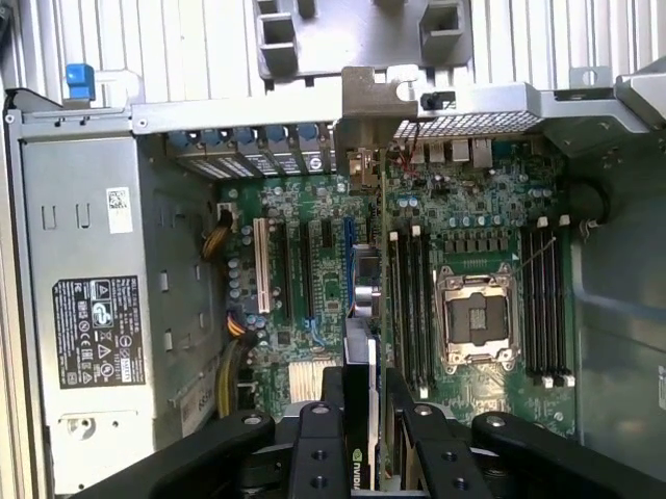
### So how far away from us is the surface at x=45, y=400 in this picture? A rough figure will do.
Roughly 24 cm.

### depth of the surface at x=589, y=446
A rough figure will do.
Roughly 37 cm.

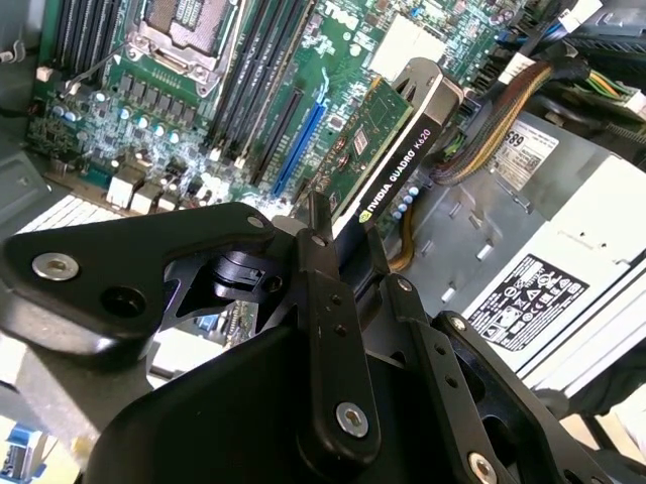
### So how far away from us is the surface at x=178, y=205 in this picture? A rough figure will do.
Roughly 35 cm.

### depth of the surface at x=291, y=53
A rough figure will do.
Roughly 30 cm.

